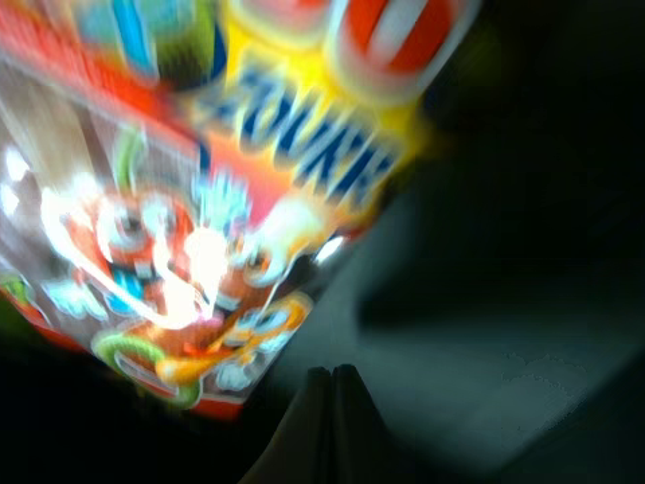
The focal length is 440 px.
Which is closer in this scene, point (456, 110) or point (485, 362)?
point (456, 110)

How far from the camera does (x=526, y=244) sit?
0.094 m

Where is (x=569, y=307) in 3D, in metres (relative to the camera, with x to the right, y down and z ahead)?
(0.057, 0.015, 0.100)

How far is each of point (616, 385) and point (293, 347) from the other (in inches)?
3.25

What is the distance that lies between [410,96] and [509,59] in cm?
1.9

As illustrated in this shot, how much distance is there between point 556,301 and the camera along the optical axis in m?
0.100

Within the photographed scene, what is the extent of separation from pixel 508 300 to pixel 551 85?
0.158 ft

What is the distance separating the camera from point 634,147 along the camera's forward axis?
0.082 meters

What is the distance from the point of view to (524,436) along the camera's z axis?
121mm

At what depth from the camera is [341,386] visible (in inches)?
3.16

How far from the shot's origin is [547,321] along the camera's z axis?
0.103 m

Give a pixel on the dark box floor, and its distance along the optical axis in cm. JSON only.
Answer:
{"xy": [544, 338], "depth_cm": 10.5}

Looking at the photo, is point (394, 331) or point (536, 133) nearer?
point (536, 133)

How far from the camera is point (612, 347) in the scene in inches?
4.09

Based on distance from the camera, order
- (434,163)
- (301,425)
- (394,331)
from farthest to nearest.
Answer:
(394,331) → (434,163) → (301,425)

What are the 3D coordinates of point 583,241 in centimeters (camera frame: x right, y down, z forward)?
(5.6, 0.0, 9.2)

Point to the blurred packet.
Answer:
(169, 176)

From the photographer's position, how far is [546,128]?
0.082 meters
